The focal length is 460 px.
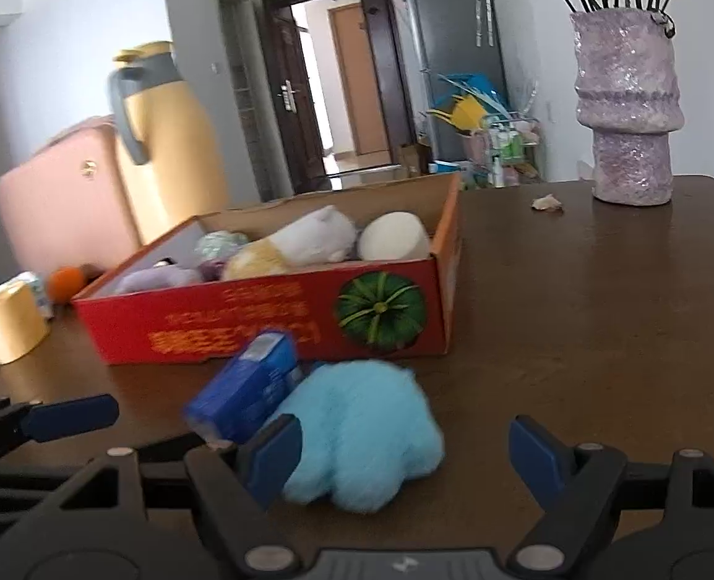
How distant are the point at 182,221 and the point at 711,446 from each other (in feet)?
1.91

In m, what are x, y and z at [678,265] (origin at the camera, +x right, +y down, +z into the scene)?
(0.278, -0.025, 0.330)

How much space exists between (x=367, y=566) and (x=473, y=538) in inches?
5.45

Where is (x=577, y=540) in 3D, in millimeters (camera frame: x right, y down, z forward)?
(33, 39, 58)

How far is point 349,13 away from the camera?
439.9cm

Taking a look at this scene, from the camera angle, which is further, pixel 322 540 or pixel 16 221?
pixel 16 221

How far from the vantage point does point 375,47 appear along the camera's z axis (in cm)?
432.6

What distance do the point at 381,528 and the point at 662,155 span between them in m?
0.51

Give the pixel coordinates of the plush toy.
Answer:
(365, 425)

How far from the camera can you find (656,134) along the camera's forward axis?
1.403ft

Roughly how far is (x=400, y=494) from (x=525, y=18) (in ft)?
7.20

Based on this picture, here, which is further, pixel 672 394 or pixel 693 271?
pixel 693 271

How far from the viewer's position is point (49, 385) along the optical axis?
1.274ft

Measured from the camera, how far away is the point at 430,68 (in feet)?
9.16

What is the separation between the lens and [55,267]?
66.5 centimetres

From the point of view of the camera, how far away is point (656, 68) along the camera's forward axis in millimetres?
387

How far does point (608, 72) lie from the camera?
0.42 meters

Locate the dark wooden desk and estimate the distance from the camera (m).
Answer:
(654,312), 0.281 m
